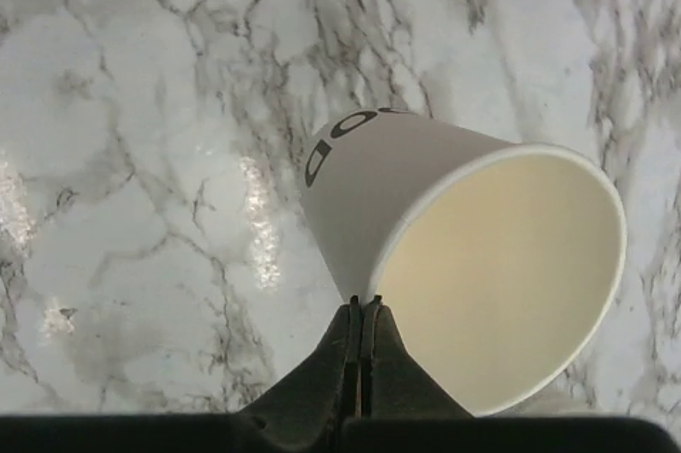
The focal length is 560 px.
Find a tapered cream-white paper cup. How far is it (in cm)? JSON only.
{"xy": [488, 240], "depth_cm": 20.4}
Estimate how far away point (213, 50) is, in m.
0.309
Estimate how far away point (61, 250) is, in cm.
31.4
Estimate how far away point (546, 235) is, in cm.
18.8
